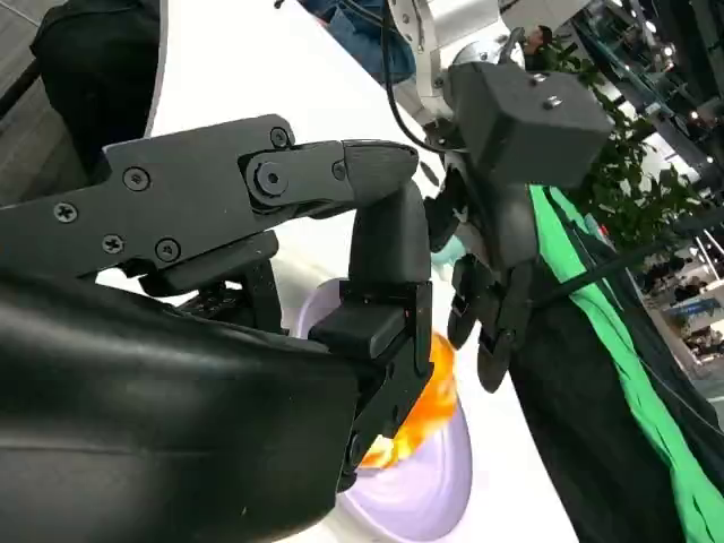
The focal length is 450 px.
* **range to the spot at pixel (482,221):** 23.9 cm.
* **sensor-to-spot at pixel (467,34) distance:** 22.9 cm.
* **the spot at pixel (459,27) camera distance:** 22.7 cm.
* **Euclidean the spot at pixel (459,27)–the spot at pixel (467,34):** 0.6 cm.
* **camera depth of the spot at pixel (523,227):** 23.3 cm.
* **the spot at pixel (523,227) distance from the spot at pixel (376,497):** 17.0 cm.
